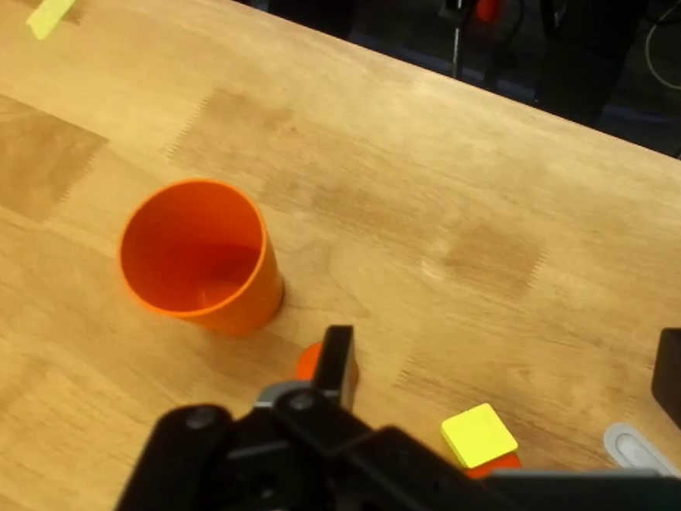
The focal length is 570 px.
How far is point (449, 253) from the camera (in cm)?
37.2
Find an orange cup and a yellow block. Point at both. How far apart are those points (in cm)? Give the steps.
Orange cup: at (202, 276), depth ≈ 36.6 cm
Yellow block: at (476, 434), depth ≈ 30.2 cm
Gap across the image ≈ 18.9 cm
Depth gap = 36.6 - 30.2 = 6.4 cm
Total distance = sqrt(gap across the image^2 + depth gap^2) = sqrt(18.9^2 + 6.4^2) = 20.0 cm
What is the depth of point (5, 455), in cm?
34.2
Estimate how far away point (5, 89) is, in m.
0.43
